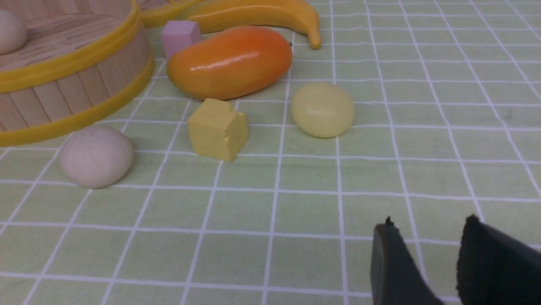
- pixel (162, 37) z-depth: 0.415 m
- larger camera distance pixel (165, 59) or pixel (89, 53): pixel (165, 59)
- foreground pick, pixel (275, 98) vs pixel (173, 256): pixel (173, 256)
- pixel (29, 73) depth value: 0.306 m
